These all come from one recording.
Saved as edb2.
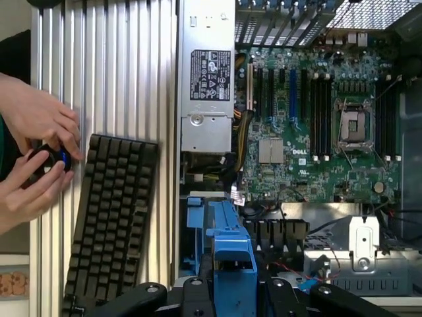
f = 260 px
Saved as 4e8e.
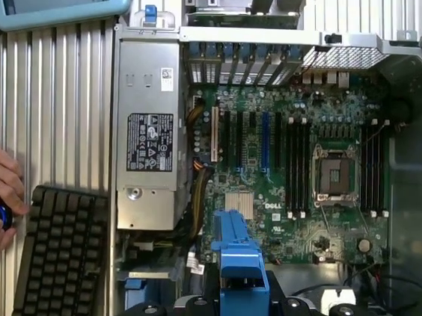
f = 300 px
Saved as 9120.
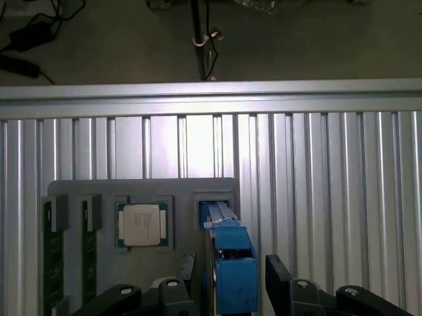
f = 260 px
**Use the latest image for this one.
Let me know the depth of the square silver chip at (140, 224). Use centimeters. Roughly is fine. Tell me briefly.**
That's 26cm.

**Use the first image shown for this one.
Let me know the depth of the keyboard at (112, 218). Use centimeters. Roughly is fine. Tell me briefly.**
Approximately 45cm.

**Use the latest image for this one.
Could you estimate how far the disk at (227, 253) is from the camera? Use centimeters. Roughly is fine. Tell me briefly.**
Approximately 13cm.

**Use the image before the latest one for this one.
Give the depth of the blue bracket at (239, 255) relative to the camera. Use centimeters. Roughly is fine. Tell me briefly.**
About 12cm from the camera.

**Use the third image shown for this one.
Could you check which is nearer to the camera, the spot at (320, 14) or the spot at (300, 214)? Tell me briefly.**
The spot at (300, 214) is nearer the lens.

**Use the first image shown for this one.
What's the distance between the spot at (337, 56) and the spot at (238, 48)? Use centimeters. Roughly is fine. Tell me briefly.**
It's about 19cm.

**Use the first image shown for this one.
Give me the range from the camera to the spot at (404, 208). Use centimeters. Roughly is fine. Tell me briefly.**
Around 47cm.

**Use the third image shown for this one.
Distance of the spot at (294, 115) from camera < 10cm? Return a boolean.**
false

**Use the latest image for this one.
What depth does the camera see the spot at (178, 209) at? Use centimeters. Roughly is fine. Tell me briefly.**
27cm, roughly.

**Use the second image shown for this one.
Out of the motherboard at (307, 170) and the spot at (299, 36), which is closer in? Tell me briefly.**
The spot at (299, 36), by the look of it.

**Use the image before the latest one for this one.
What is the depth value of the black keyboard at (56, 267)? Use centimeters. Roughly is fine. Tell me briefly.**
About 46cm from the camera.

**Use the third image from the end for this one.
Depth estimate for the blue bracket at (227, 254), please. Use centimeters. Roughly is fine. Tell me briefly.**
About 11cm from the camera.

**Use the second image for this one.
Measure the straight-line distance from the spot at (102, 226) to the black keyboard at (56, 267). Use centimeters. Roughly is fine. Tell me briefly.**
Somewhere around 10cm.

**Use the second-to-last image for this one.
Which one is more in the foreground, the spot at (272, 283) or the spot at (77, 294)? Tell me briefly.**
The spot at (272, 283), by the look of it.

